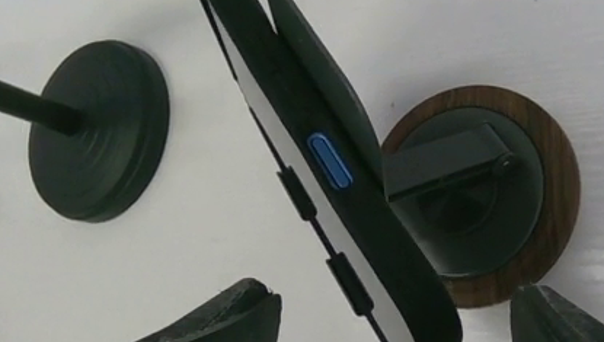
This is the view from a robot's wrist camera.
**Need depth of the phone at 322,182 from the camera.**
Its depth is about 156 millimeters.

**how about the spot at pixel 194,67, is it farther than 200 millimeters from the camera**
yes

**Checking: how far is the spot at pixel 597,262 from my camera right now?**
About 223 millimeters from the camera.

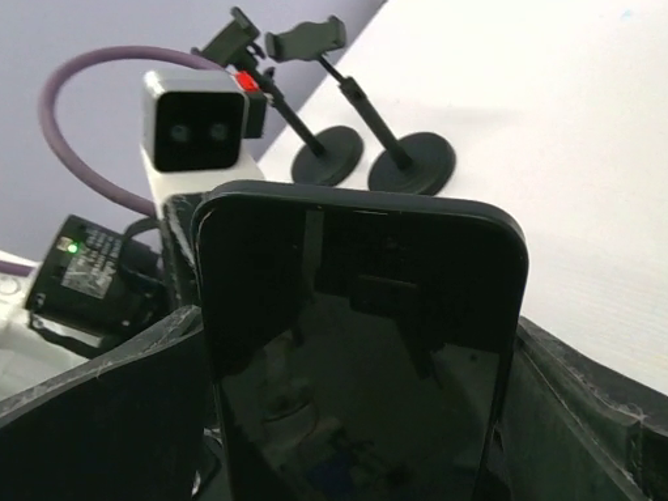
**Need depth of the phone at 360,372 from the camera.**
Its depth is about 129 millimeters.

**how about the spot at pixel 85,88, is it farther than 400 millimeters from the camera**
yes

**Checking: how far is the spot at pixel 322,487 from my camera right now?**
About 143 millimeters from the camera.

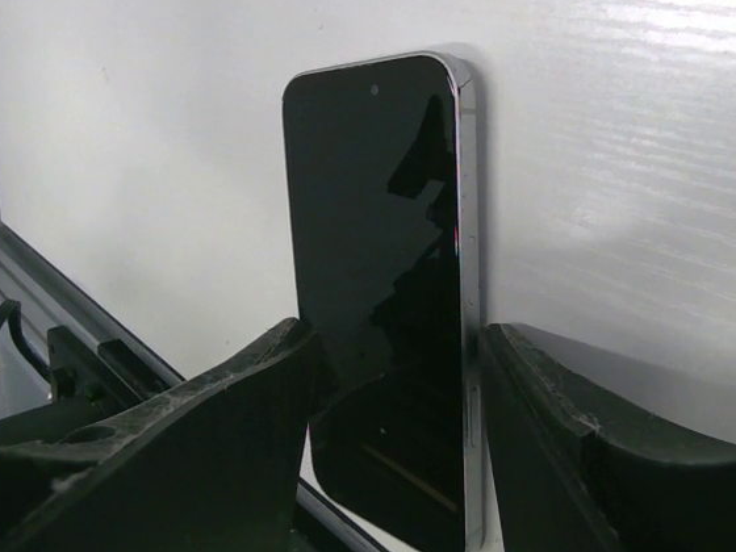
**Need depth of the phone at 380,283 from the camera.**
Its depth is about 164 millimeters.

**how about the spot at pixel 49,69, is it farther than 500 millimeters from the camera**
no

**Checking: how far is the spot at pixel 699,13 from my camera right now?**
About 104 millimeters from the camera.

